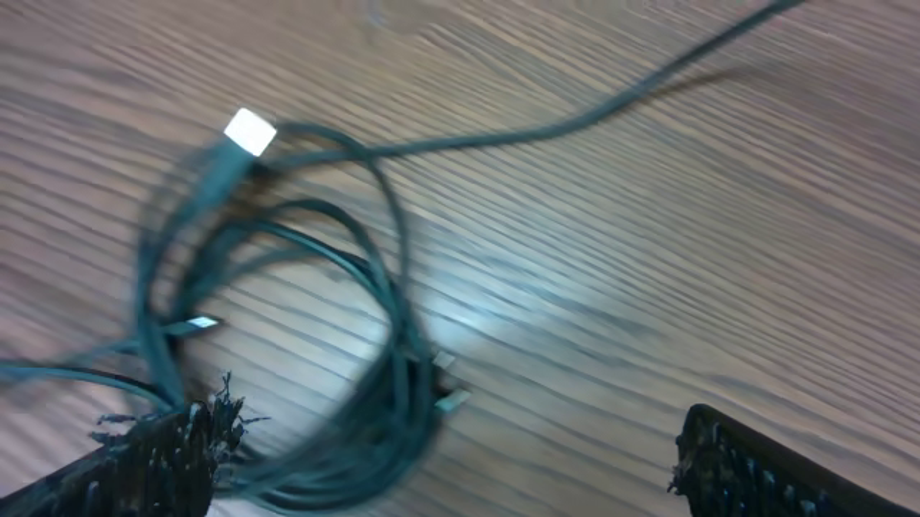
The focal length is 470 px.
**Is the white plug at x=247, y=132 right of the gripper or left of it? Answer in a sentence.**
Relative to my fingers, the white plug at x=247, y=132 is on my left.

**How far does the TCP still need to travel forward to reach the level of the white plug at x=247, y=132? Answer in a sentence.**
The forward offset of the white plug at x=247, y=132 from the gripper's fingertips along the approach axis is 150 millimetres.

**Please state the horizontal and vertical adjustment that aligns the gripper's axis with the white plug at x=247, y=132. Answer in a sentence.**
In gripper coordinates, pointing the fingers straight at the white plug at x=247, y=132 calls for a shift of 99 millimetres left and 33 millimetres up.

